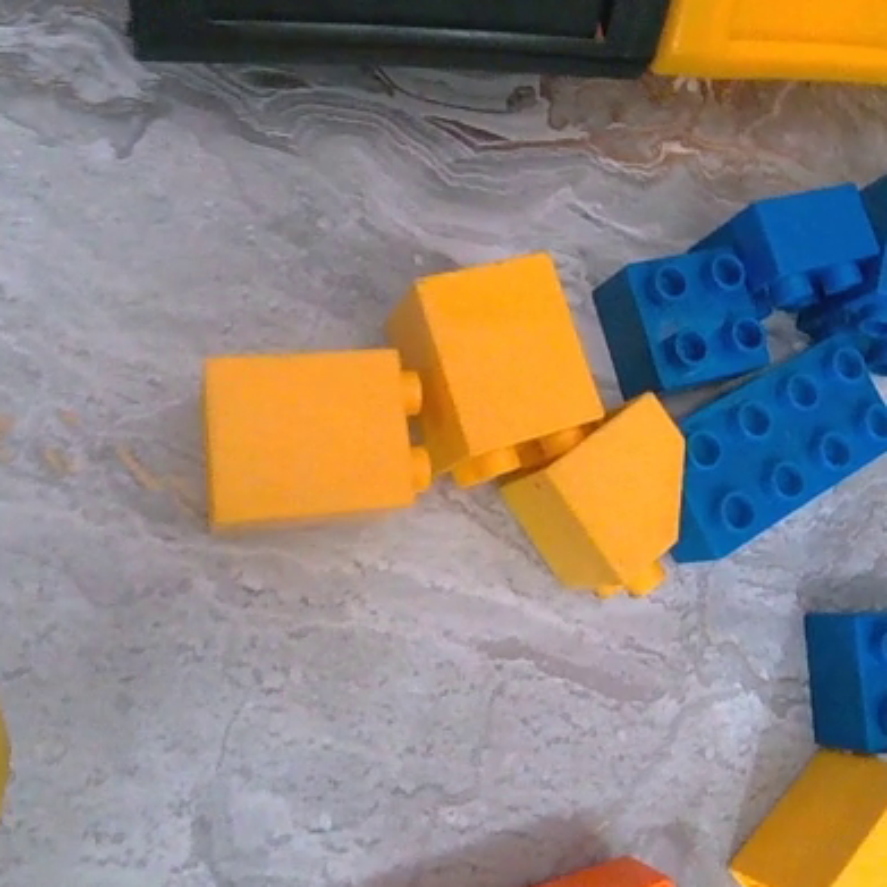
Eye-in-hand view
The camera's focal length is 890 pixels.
Is the adjacent blue brick at (x=869, y=659) inside a full-height crop that spans from the image's right edge to the gripper?
a: yes
b: no
a
Reading the objects left to right like words in a sentence, does the adjacent blue brick at (x=869, y=659) come after or before the yellow brick at (x=597, y=511)?
a: before
b: after
b
In a coordinate system for this image where y increases upward, would the yellow brick at (x=597, y=511) get a lower y value than the adjacent blue brick at (x=869, y=659)?
a: yes
b: no
b
